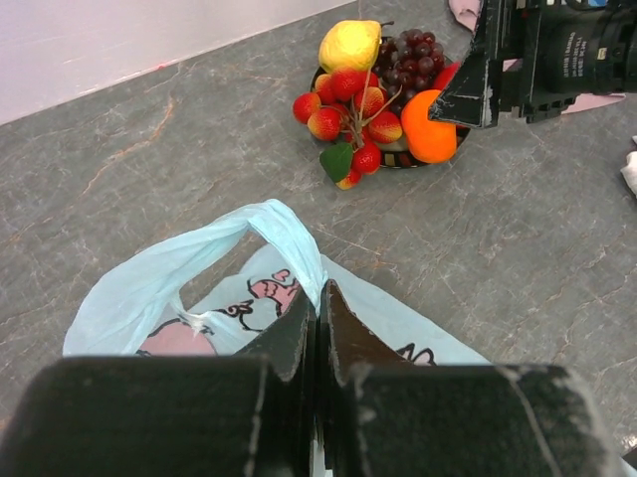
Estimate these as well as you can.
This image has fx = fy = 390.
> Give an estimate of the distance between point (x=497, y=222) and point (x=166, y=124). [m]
0.457 metres.
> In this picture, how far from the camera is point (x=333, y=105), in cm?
47.2 centimetres.
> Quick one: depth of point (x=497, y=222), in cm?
49.0 centimetres.
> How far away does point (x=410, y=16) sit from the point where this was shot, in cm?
61.7 centimetres.
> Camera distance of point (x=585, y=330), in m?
0.443 metres.
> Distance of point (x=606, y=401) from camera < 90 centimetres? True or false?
True.
